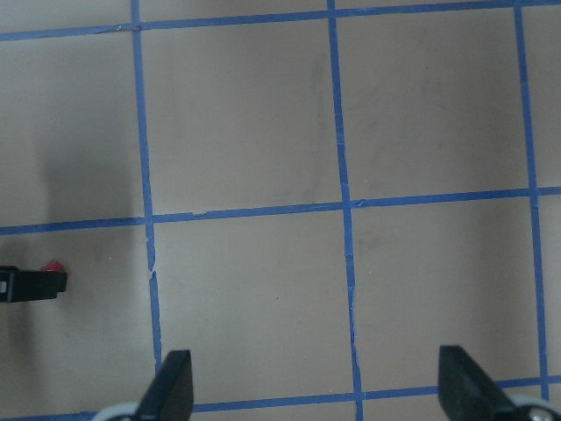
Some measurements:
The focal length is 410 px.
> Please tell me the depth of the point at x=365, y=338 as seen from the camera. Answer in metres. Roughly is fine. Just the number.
0.51
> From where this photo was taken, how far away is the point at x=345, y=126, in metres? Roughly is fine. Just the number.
0.50
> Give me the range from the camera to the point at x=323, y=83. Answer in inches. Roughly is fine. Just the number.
20
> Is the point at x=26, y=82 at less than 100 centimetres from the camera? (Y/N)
Y
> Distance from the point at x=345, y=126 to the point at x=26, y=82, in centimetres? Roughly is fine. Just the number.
39
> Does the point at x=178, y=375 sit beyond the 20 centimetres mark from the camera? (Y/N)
N
